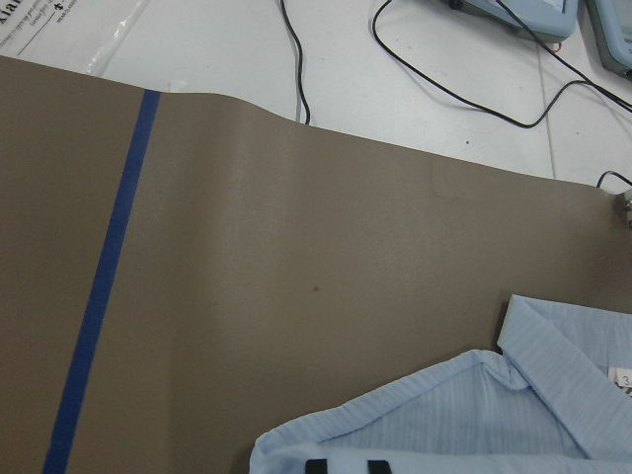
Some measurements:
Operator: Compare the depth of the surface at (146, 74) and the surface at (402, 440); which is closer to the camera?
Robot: Closer: the surface at (402, 440)
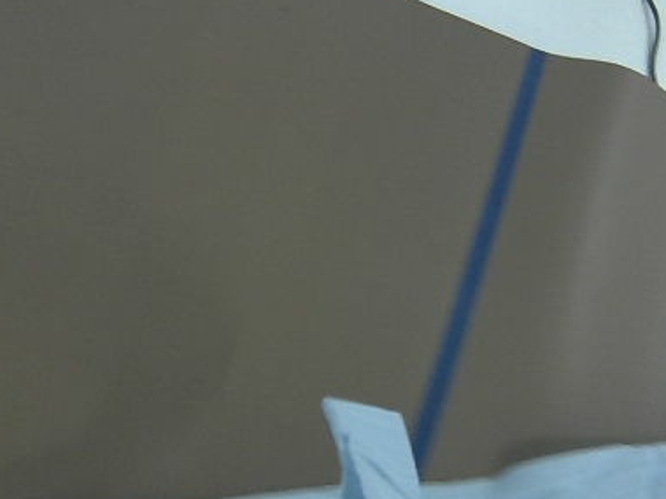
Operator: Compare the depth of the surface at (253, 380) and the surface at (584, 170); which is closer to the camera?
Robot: Closer: the surface at (253, 380)
